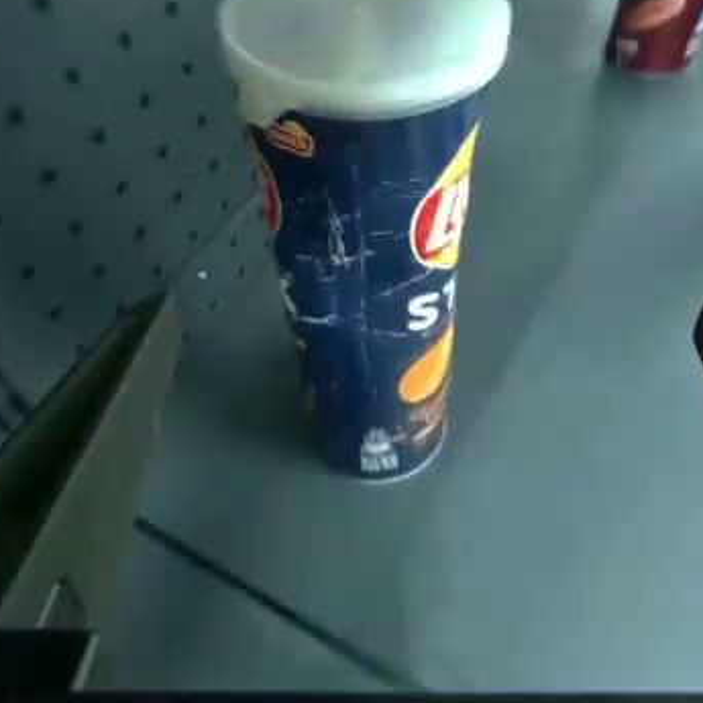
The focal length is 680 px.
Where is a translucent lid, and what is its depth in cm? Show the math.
Pixel: (363, 43)
Opposite edges: (225, 46), (506, 46)
Span in pixels = 506 - 225 = 281 px
Real span ≈ 6.9 cm
Distance = focal length · real span / span in pixels = 680 · 6.9 / 281 = 16.7 cm
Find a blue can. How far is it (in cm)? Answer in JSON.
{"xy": [363, 180], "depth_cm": 17.1}
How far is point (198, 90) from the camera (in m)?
0.298
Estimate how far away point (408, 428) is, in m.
0.281
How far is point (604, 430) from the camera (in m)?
0.329
